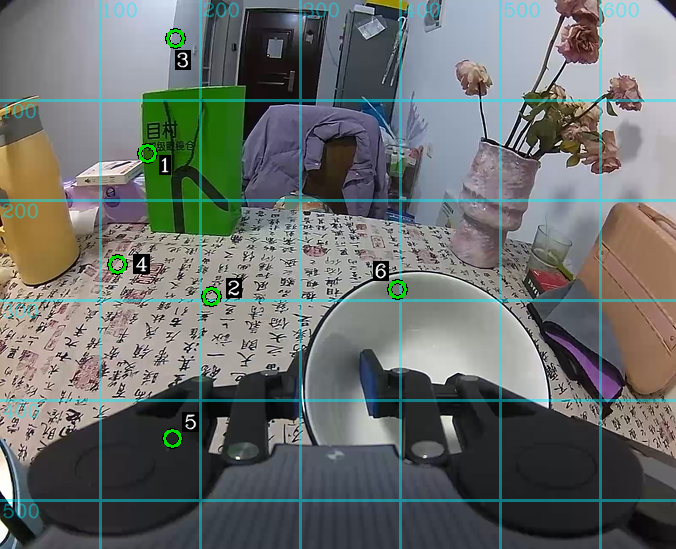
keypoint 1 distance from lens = 46.7cm.
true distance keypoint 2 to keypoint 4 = 20.8cm.
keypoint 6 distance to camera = 15.5cm.
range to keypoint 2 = 43.1cm.
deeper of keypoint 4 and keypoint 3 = Keypoint 3.
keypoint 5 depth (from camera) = 5.8cm.
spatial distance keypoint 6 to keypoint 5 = 12.3cm.
